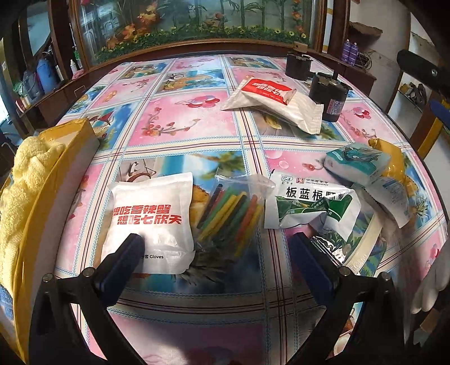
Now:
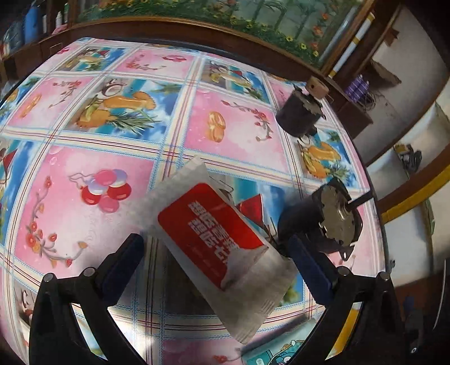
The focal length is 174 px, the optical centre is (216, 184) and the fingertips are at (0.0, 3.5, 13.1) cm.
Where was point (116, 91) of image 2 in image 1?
[181, 77]
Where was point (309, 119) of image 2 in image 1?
[304, 66]
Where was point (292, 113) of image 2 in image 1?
[292, 66]
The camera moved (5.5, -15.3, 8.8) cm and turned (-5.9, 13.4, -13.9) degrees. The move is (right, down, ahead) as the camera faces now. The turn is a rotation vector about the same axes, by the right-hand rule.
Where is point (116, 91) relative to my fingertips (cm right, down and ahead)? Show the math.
In image 1: (181, 77)
Lens distortion: too large to triangulate
Estimated depth ≈ 18.4 cm
Right of the camera ≈ -13.6 cm
Down from the camera ≈ -12.7 cm
From the fingertips = (right, down, depth) - fingertips = (-13.6, -12.7, 18.4) - (0.0, 3.5, 13.1) = (-13.6, -16.2, 5.3) cm
Between the fingers? no
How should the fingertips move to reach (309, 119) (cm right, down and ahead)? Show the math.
In image 1: (304, 66)
Lens distortion: too large to triangulate
Estimated depth ≈ 21.4 cm
Right of the camera ≈ 13.6 cm
Down from the camera ≈ -9.5 cm
From the fingertips = (right, down, depth) - fingertips = (13.6, -9.5, 21.4) - (0.0, 3.5, 13.1) = (13.6, -13.0, 8.3) cm
Between the fingers? no
